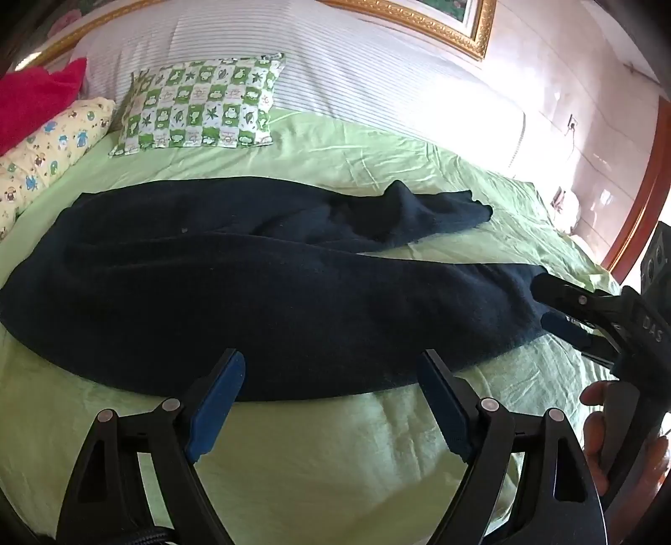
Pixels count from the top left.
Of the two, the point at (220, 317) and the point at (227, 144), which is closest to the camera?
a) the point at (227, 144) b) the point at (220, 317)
b) the point at (220, 317)
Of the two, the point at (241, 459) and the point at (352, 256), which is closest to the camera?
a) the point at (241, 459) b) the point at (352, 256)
a) the point at (241, 459)
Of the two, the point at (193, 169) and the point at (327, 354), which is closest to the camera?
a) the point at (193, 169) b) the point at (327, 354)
b) the point at (327, 354)
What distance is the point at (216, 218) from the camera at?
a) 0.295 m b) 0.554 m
a) 0.295 m
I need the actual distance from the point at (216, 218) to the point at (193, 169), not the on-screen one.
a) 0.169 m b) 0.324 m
a) 0.169 m
